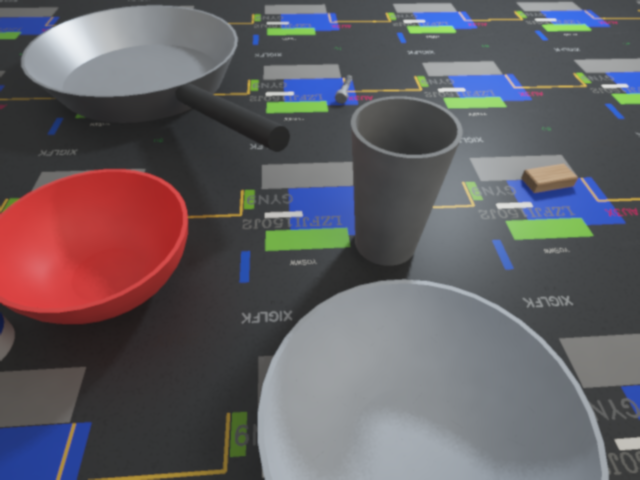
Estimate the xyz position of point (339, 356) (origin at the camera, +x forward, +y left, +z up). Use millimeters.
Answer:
(292, -12, -75)

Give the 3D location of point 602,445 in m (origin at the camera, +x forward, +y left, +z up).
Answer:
(0.224, -0.139, -0.101)

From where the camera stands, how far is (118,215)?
37.5 cm

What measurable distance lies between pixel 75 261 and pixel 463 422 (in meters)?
0.30

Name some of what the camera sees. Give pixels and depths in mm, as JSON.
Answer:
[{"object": "pan", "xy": [144, 65], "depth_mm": 584}, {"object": "cup", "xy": [398, 179], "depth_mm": 291}]

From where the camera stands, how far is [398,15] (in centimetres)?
72.2

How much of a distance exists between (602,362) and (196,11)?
60.3 cm

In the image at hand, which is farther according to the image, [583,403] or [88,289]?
[88,289]

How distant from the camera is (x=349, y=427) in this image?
273 millimetres

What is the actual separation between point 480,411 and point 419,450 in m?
0.05

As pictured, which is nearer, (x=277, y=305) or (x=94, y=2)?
(x=277, y=305)

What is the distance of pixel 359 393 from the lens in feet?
0.94

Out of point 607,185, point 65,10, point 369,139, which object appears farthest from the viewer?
point 65,10

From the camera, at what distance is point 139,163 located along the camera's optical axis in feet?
1.48

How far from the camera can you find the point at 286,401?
25.9 centimetres

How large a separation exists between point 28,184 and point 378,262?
333 mm

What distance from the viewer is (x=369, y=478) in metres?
0.25

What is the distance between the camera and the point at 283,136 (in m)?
0.37
